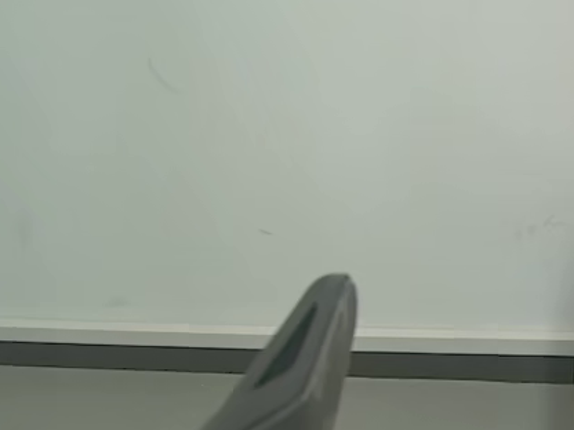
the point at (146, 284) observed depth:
34 inches.
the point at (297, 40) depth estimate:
26 inches.
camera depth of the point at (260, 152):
29 inches.
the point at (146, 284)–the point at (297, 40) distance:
14 inches.
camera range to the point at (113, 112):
30 inches.
